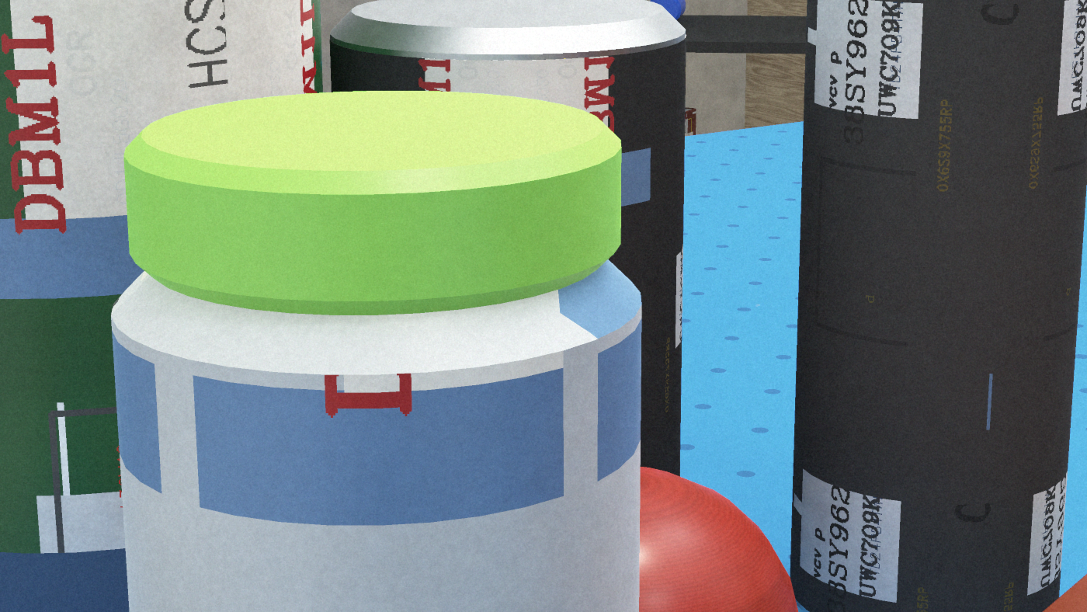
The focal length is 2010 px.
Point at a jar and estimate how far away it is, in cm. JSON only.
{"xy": [378, 359], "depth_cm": 20.3}
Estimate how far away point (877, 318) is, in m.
0.367
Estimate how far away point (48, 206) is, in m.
0.317
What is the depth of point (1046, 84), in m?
0.355
